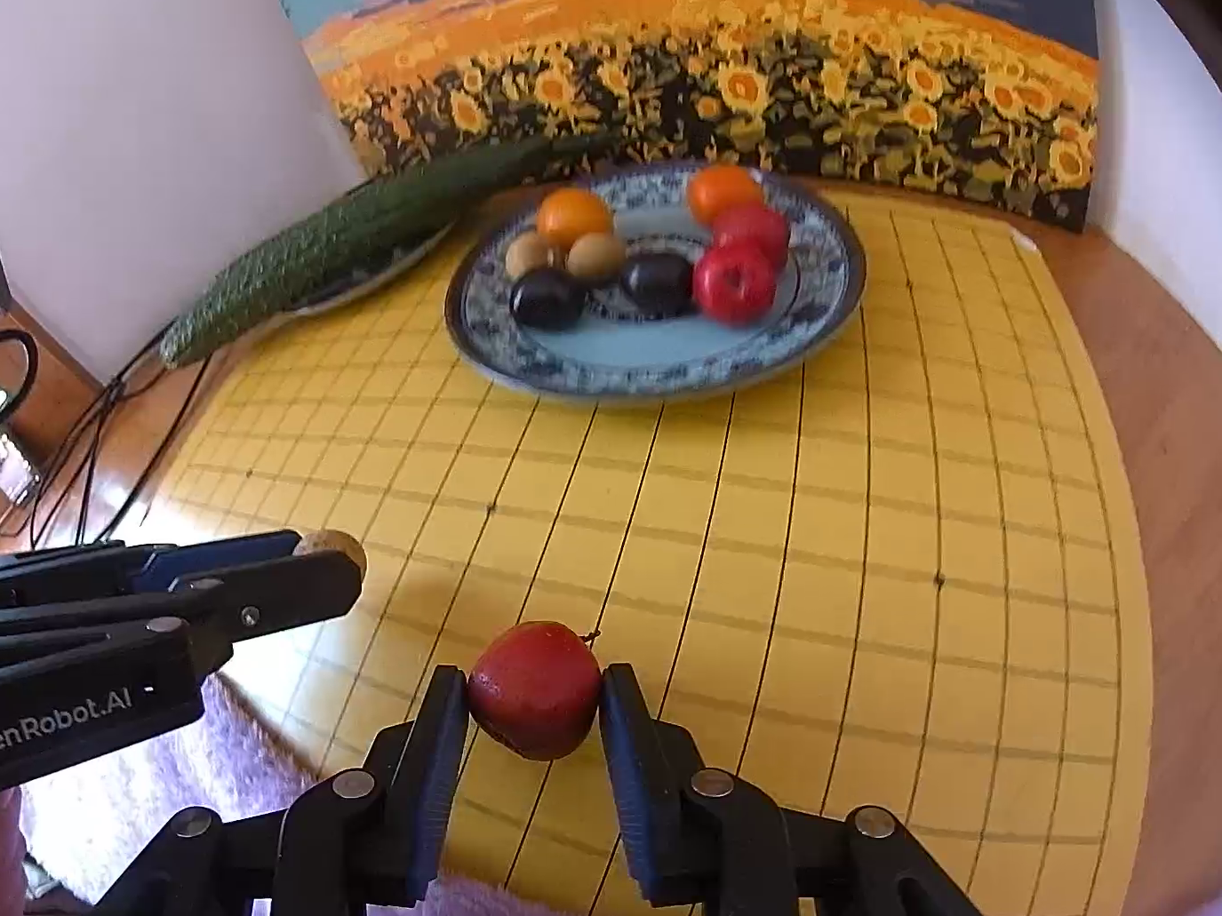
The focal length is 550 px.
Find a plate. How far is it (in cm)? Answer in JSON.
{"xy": [784, 331], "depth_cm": 16.9}
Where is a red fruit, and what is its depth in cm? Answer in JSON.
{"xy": [533, 688], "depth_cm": 10.8}
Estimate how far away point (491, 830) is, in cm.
13.1
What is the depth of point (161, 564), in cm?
13.3
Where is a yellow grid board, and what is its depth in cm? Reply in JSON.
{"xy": [802, 566], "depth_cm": 13.9}
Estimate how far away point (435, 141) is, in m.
0.297
